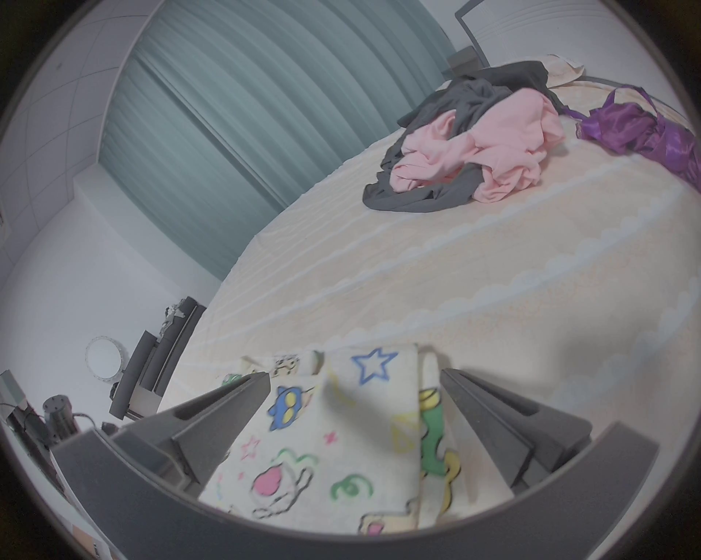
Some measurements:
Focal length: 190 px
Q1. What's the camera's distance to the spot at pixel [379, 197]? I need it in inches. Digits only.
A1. 12.0

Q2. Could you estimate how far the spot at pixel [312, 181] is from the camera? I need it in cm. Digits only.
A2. 136.5

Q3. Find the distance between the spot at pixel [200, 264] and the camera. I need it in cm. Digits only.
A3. 210.6

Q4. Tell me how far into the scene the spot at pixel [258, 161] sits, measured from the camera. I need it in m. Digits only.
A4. 1.248

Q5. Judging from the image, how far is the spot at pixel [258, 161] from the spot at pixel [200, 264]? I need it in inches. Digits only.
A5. 66.5

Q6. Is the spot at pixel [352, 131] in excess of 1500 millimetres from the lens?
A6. no

